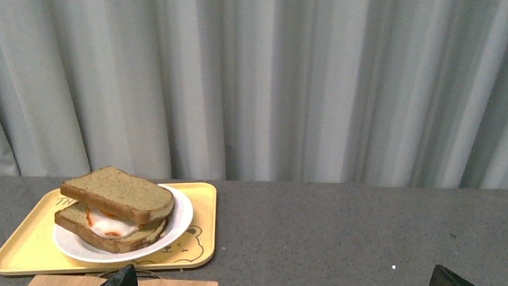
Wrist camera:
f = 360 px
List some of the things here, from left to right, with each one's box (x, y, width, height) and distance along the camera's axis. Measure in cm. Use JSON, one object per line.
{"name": "white plate", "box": [53, 185, 141, 78], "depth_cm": 49.8}
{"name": "sandwich", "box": [55, 166, 120, 87], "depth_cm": 49.0}

